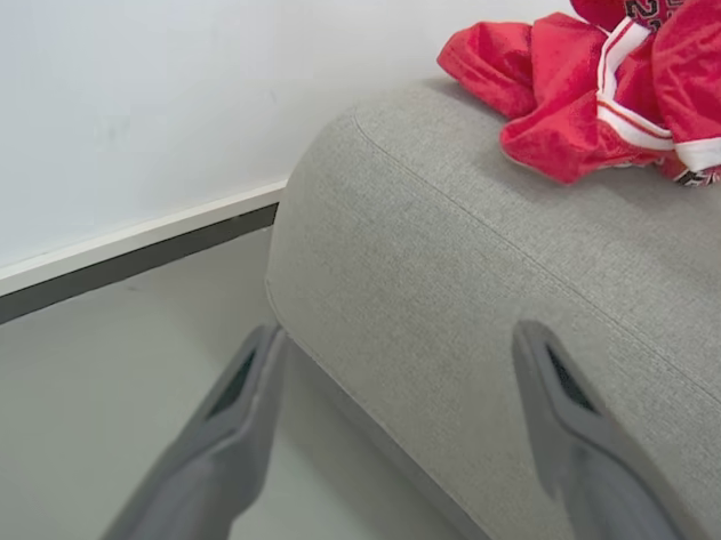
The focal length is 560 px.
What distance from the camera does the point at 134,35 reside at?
543 millimetres

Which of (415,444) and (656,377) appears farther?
(415,444)

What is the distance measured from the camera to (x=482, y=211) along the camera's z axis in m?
0.407

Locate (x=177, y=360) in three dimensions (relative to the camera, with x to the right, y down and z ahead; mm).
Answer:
(-209, 105, 647)

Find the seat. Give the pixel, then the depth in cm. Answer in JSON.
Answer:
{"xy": [626, 295], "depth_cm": 36.1}

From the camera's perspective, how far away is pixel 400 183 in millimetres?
434

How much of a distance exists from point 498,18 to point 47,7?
2.398 ft

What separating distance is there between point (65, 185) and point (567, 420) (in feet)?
2.019

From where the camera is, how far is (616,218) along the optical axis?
15.65 inches

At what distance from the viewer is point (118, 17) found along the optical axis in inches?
20.47

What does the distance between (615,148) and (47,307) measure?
620mm

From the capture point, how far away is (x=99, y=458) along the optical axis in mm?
540

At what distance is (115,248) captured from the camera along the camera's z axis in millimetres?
669

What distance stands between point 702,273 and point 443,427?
0.222m

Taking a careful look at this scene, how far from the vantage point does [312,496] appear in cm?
55.9

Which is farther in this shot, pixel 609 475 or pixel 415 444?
pixel 415 444

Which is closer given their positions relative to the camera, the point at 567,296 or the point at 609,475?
the point at 609,475

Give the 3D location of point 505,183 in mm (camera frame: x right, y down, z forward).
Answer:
(109, -65, 416)
